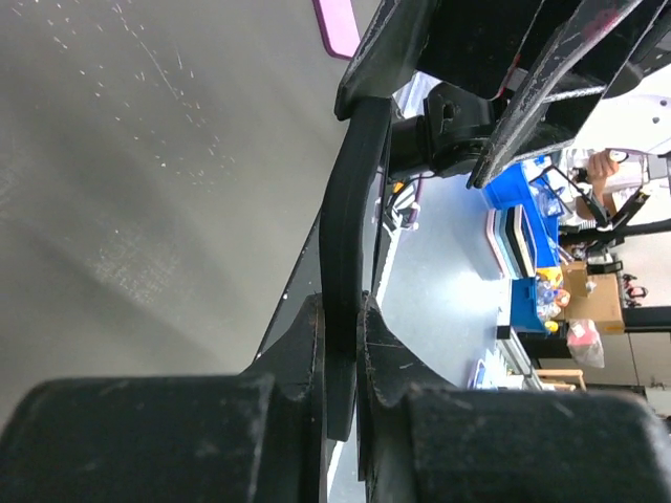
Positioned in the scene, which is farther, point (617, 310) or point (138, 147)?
point (617, 310)

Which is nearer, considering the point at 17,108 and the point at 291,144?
the point at 17,108

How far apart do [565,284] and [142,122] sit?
433.5 centimetres

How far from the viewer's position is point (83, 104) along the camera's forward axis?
22.6 centimetres

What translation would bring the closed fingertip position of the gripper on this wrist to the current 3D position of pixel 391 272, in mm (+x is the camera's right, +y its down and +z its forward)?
(59, 5, 334)

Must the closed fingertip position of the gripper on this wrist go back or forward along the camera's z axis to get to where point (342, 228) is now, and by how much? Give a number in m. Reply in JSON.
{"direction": "back", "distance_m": 0.048}

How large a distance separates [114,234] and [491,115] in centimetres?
33.5

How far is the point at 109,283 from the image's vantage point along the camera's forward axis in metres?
0.225

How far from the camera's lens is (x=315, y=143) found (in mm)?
399

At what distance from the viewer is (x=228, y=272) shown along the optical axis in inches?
11.54

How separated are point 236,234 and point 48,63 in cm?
14.7

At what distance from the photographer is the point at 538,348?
12.512 feet

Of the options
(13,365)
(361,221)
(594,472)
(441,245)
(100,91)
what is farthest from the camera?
(441,245)

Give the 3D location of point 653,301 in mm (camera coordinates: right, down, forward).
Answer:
(3156, 495, 4084)

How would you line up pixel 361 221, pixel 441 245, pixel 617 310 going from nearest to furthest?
pixel 361 221, pixel 441 245, pixel 617 310

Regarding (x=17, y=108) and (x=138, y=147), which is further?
(x=138, y=147)

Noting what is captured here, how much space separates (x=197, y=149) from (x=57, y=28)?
0.098 metres

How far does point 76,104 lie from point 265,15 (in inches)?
8.20

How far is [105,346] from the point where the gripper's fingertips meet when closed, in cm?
14.9

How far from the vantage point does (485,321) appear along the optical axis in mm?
745

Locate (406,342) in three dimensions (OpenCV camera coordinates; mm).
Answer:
(78, 107, 488)

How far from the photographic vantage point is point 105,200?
0.228 meters

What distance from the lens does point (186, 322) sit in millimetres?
260

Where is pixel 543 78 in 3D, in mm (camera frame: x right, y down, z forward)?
(63, -54, 126)

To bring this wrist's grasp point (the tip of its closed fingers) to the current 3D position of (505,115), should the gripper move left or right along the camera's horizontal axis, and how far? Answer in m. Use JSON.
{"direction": "right", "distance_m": 0.051}

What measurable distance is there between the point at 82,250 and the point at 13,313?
4.3 centimetres

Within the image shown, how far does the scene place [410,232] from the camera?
0.541m
